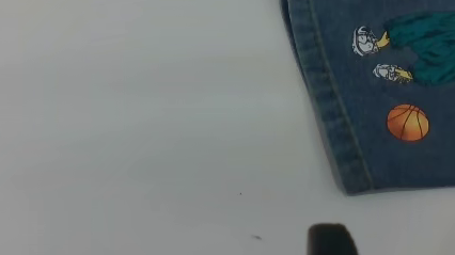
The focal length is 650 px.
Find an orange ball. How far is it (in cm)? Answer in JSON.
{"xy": [406, 120], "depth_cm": 42.0}
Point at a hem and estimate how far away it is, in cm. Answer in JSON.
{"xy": [299, 15], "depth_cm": 46.1}
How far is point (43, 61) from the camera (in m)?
0.448
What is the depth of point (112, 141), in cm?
41.6
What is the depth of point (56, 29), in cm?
46.2
